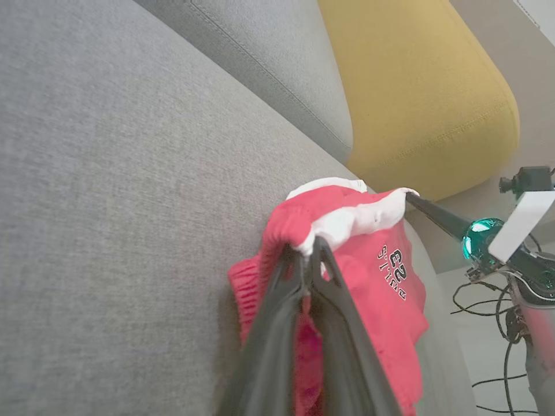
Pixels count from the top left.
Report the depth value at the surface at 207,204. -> Maybe 16.1cm.
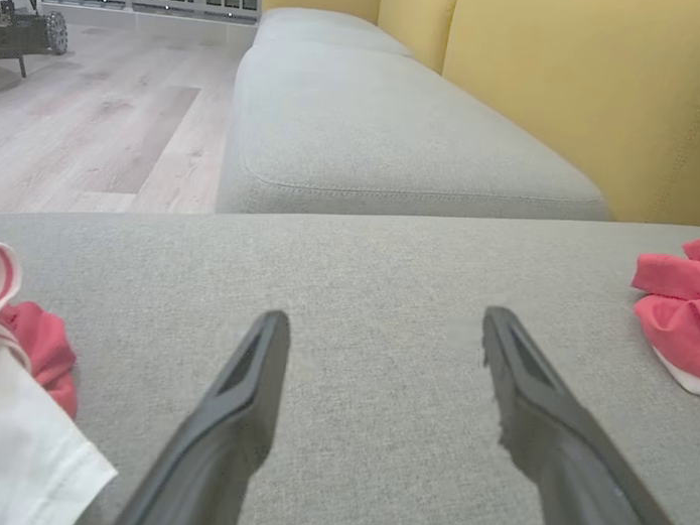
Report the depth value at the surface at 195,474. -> Maybe 6.8cm.
